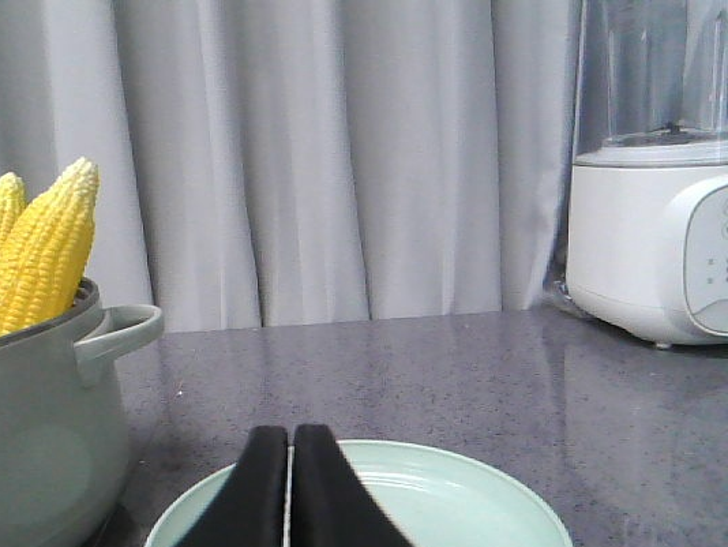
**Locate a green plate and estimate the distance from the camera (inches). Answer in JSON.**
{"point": [456, 534], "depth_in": 13.8}

